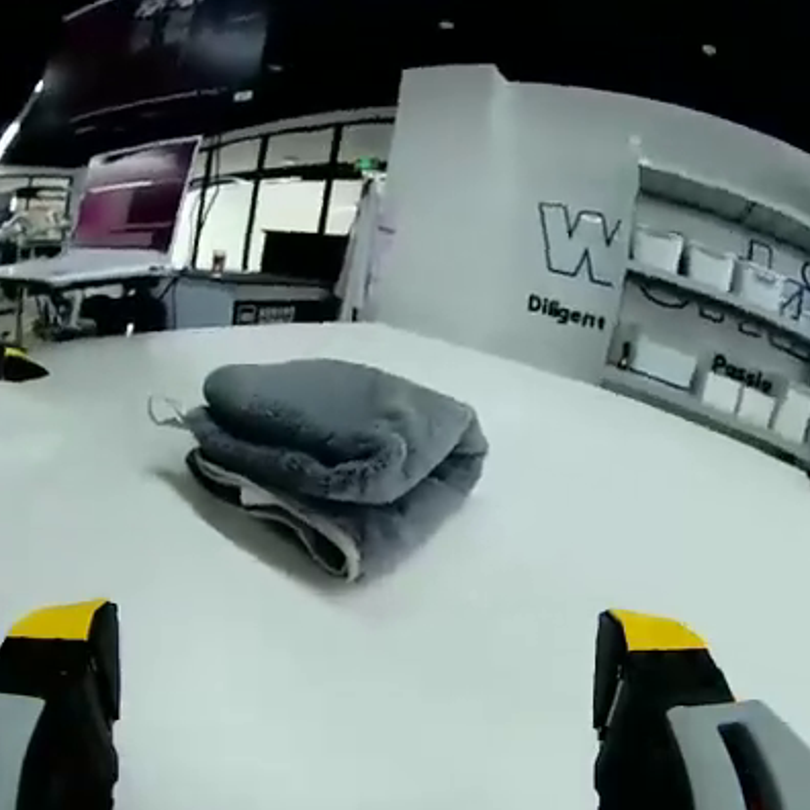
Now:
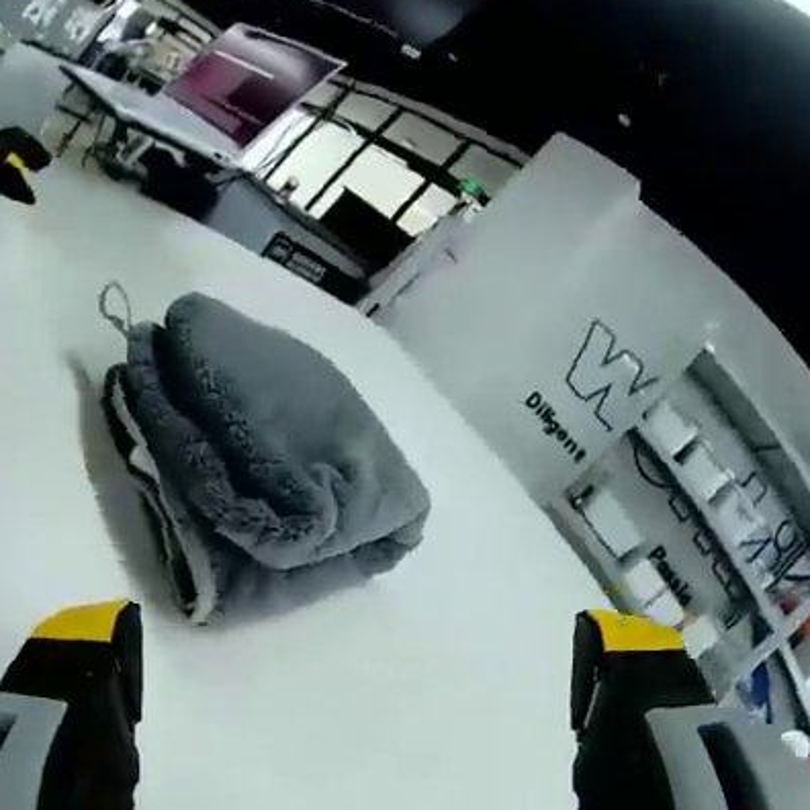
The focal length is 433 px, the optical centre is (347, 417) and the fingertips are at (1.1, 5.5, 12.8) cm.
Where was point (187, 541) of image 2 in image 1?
[315, 521]
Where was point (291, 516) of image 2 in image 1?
[372, 455]
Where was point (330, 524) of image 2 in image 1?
[402, 448]
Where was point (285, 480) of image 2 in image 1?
[356, 438]
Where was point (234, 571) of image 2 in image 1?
[361, 525]
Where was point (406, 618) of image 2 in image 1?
[514, 519]
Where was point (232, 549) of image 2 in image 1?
[347, 507]
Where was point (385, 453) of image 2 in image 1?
[420, 394]
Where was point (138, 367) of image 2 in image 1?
[209, 438]
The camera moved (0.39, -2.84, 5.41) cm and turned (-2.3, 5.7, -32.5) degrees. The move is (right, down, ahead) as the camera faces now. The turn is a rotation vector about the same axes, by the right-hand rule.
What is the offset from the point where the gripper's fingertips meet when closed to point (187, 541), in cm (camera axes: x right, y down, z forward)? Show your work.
In image 1: (315, 521)
Lens distortion: too large to triangulate
Depth by eye ≈ 16.4 cm
Right of the camera ≈ -6.6 cm
Down from the camera ≈ 5.1 cm
From the fingertips = (right, down, depth) − fingertips = (-6.6, 5.1, 16.4) − (1.1, 5.5, 12.8) = (-7.7, -0.4, 3.6) cm
Between the fingers? no
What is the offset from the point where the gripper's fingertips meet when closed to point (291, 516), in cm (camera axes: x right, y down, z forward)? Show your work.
In image 1: (372, 455)
Lens distortion: small
Corrected for the turn = (372, 455) rotated by (2.3, -5.7, 32.5) degrees = (312, 434)
Disparity in y = 434 − 516 = -82 px
Pixels from centre = 434 − 417 = 17 px
Depth = (focal length × move down − pixels from centre × move ahead) / disparity = (433 × (-2.84) − 17 × 5.41) / (-82) = (-1229.72 − 91.97) / (-82) = -1321.69 / (-82) = 16.1 cm
Right of the camera = (x − centre x) × depth / focal length = (291 − 347) × 16.1 / 433 = -2.1 cm
Down from the camera = (y − centre y) × depth / focal length = (516 − 417) × 16.1 / 433 = 3.7 cm
From the fingertips = (right, down, depth) − fingertips = (-2.1, 3.7, 16.1) − (1.1, 5.5, 12.8) = (-3.2, -1.8, 3.3) cm
Between the fingers? no
